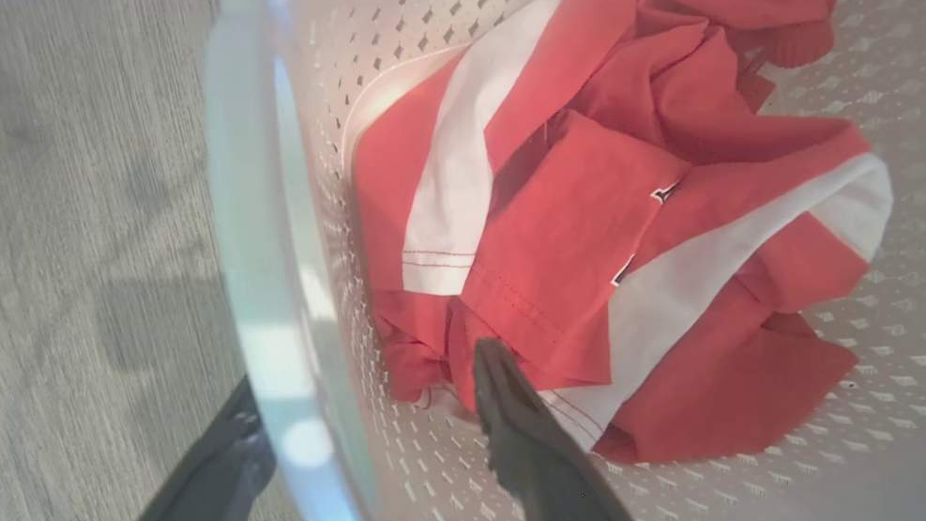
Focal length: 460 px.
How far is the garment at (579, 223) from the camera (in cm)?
16.0
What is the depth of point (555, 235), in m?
0.181
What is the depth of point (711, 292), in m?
0.180
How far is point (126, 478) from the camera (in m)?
0.237
